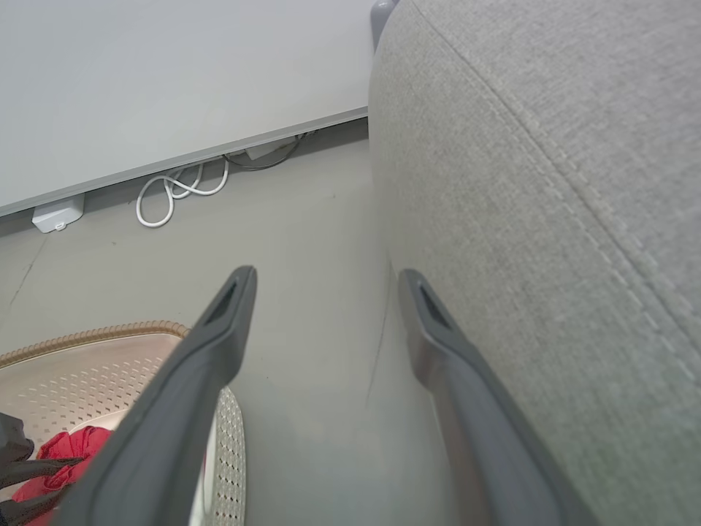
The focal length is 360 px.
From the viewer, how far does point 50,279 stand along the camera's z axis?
23.92 inches

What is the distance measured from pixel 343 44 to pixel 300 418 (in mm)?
555

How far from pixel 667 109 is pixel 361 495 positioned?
0.383 metres

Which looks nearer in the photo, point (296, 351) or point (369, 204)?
point (296, 351)

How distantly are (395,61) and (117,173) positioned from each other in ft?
2.038

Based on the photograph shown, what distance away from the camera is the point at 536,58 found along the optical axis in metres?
0.150

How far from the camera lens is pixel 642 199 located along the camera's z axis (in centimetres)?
10.2

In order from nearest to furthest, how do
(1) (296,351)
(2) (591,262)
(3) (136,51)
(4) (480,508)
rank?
(4) (480,508) < (2) (591,262) < (1) (296,351) < (3) (136,51)

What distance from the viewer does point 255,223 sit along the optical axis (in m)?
0.619

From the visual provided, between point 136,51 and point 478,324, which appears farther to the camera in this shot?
point 136,51

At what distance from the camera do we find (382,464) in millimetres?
369

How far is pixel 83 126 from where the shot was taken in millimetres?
567

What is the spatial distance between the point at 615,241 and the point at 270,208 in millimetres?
586

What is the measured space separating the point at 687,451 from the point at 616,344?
1.07 inches

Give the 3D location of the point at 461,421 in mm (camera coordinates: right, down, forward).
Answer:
(20, 29, 65)

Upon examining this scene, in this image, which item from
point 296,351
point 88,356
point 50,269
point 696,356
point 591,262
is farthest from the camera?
point 50,269

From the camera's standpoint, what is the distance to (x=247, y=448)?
0.395m

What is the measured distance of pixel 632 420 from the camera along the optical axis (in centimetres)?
8.9

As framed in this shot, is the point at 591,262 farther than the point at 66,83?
No

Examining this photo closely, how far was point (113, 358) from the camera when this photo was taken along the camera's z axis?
1.152 feet

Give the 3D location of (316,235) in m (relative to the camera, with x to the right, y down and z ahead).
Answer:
(-0.057, -0.044, 0.581)

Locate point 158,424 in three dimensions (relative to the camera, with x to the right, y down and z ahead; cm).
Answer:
(-3.4, 2.8, 6.0)

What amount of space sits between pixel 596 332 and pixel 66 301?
72.7cm
